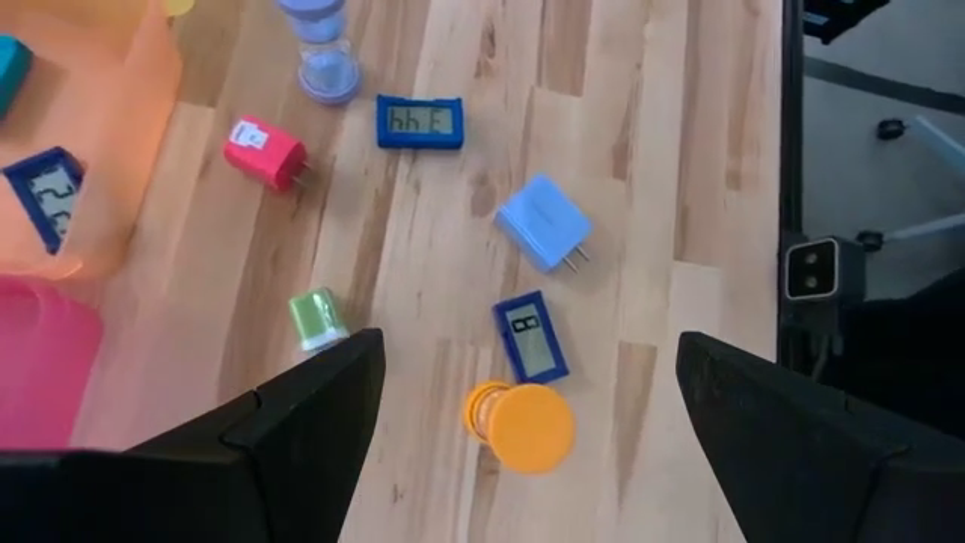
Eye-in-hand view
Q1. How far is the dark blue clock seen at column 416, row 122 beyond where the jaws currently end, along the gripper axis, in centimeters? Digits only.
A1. 27.3

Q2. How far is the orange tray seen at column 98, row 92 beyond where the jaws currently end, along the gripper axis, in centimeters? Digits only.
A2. 25.4

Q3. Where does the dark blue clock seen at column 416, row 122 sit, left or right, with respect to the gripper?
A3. left

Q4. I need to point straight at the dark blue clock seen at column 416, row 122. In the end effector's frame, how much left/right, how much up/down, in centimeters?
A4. left by 6.1; up by 3.9

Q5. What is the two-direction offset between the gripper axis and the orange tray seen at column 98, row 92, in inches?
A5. left by 10.8; up by 2.4

